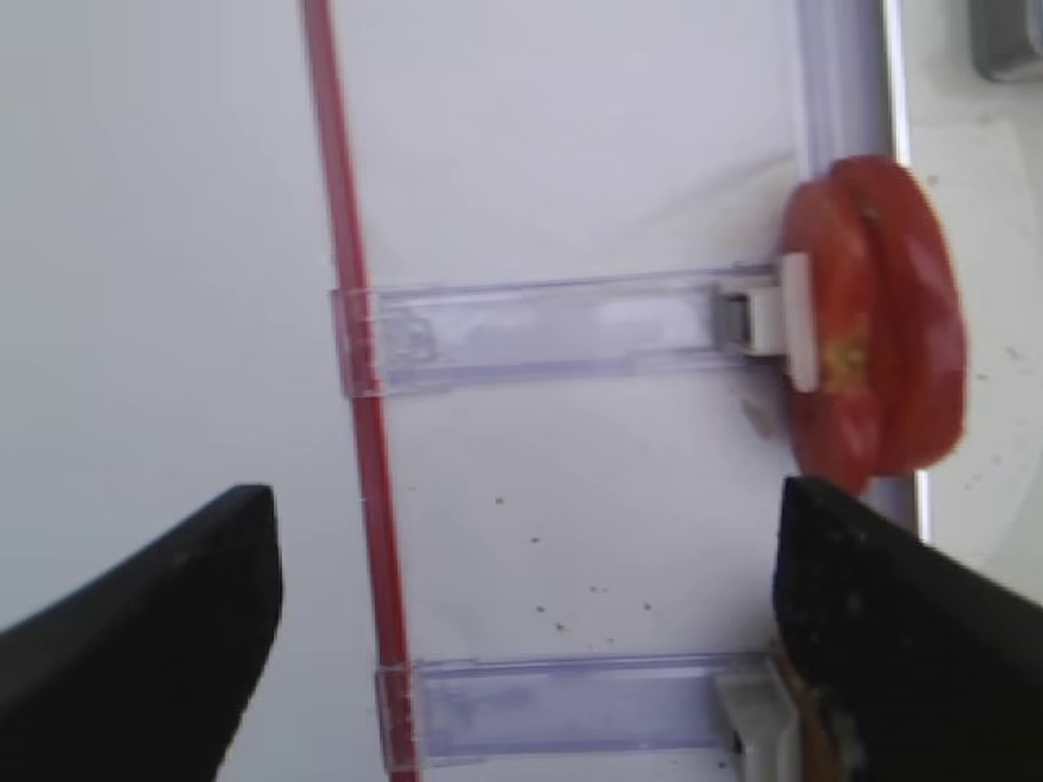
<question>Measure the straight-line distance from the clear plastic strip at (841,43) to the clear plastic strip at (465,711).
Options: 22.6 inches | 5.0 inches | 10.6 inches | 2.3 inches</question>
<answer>10.6 inches</answer>
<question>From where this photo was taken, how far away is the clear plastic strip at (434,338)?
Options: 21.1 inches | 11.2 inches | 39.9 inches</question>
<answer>11.2 inches</answer>
